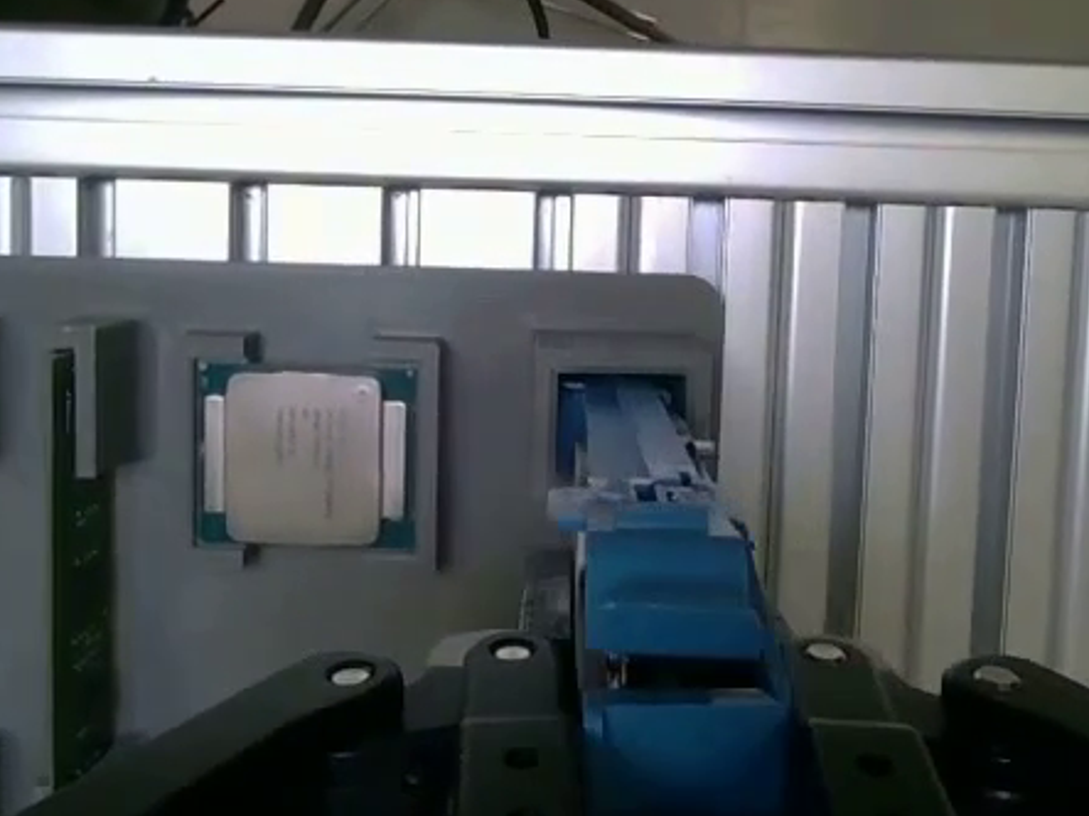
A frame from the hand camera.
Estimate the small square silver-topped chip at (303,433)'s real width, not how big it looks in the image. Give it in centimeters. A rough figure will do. about 4 centimeters
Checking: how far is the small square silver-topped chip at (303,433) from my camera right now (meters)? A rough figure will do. about 0.23 meters
